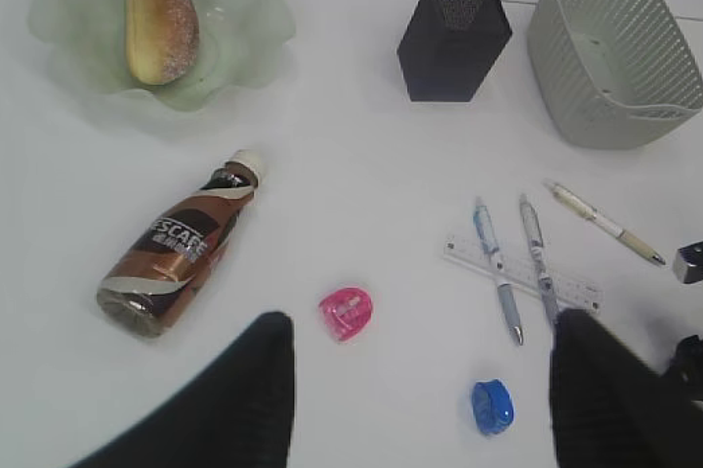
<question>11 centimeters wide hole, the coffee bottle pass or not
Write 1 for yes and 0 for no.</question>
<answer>1</answer>
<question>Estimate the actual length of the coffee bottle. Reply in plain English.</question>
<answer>My estimate is 16.4 centimeters.</answer>
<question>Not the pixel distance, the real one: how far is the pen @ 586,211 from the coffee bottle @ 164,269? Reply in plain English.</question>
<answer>Best guess: 41.8 centimeters.</answer>
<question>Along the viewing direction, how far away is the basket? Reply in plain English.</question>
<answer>The camera is 82.9 centimeters from the basket.</answer>
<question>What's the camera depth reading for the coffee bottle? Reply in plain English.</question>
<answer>Approximately 46.6 centimeters.</answer>
